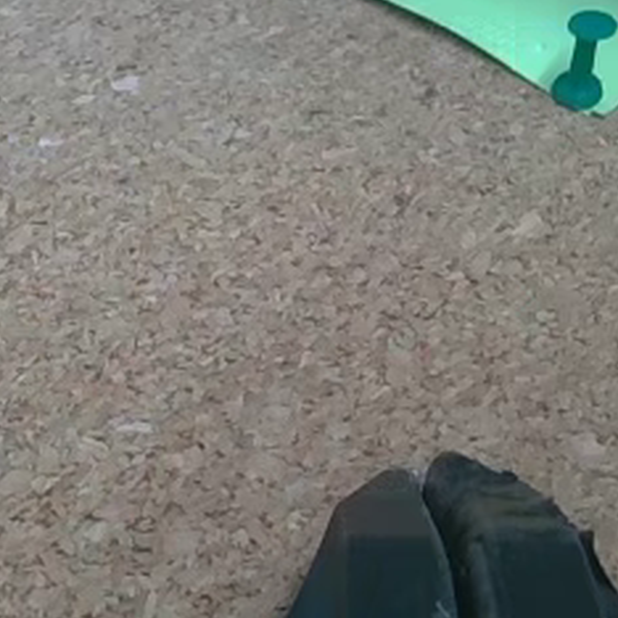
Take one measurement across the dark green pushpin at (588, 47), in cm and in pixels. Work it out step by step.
Actual size ≈ 1.4 cm
Endpoints: (572, 106), (598, 12)
Apparent size = √((598 - 572)² + (106 - 12)²) = 98 px
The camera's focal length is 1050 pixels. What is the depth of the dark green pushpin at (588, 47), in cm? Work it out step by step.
Distance = focal length · actual size / apparent size = 1050 · 1.4 / 98 = 15.0 cm
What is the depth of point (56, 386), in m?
0.11
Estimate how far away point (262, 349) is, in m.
0.12
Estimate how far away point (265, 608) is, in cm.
10.0
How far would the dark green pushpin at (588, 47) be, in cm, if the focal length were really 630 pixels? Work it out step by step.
Distance = focal length · actual size / apparent size = 630 · 1.4 / 98 = 9.0 cm
